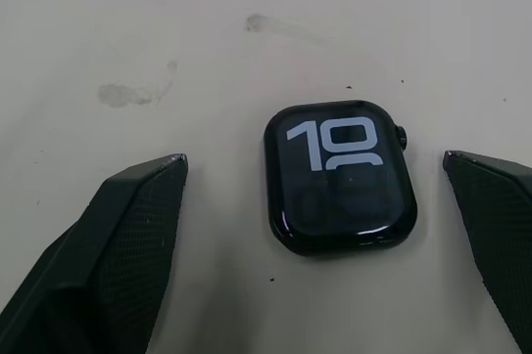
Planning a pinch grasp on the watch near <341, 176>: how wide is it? Approximately 3.5 cm
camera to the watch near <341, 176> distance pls Approximately 9.3 cm
